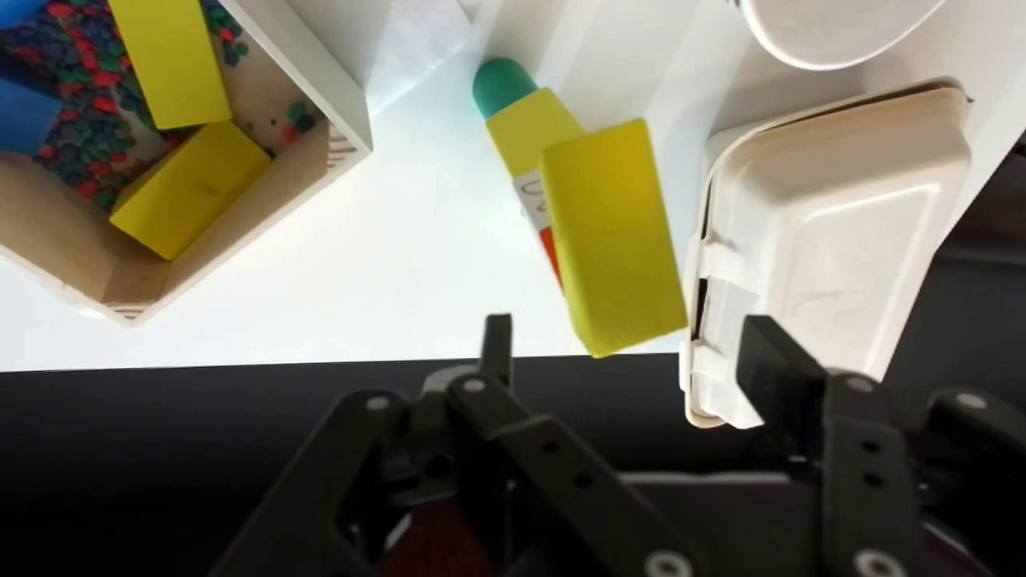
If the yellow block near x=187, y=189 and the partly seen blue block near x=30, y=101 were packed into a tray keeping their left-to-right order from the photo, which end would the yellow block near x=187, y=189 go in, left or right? right
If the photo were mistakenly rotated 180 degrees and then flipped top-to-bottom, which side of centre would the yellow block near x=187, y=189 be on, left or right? right
